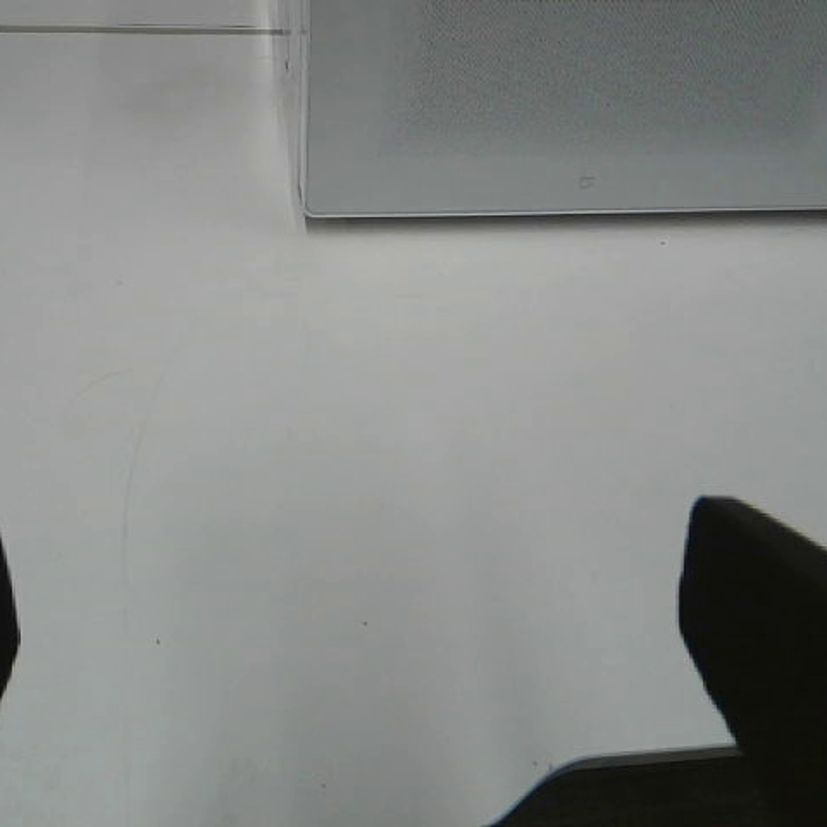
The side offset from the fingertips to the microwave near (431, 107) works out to 5.3cm right.
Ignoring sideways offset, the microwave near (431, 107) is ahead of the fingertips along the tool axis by 41.2cm.
